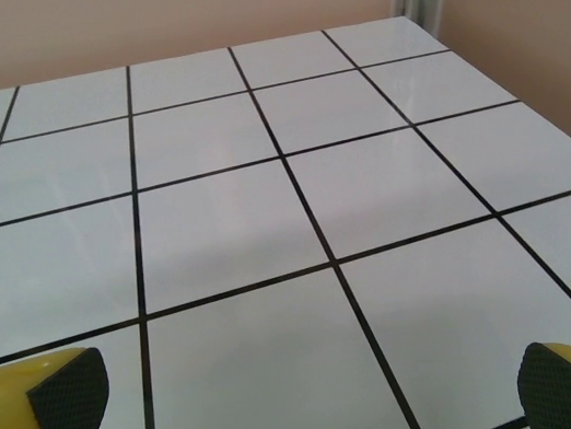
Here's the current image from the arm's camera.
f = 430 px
| camera distance the surface at (342, 100) minus the surface at (130, 248) | 10.0 centimetres |
| camera distance the surface at (195, 213) minus the surface at (294, 405) | 8.8 centimetres |
| camera distance the surface at (53, 278) minus the surface at (226, 394) | 5.4 centimetres |
| estimated depth of the surface at (125, 312) | 21.9 centimetres |
